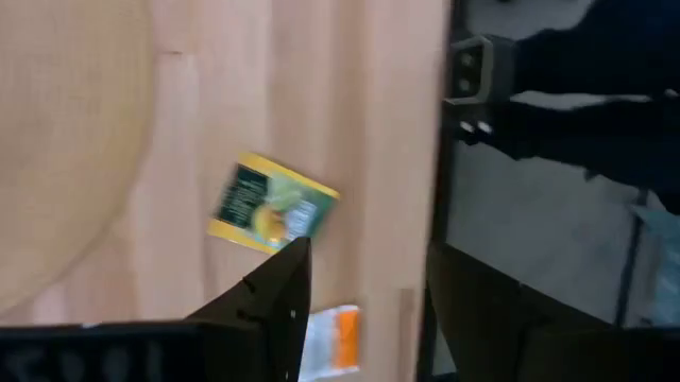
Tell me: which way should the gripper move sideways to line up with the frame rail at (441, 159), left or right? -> right
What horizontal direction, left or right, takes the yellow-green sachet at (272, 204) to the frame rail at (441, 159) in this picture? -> right
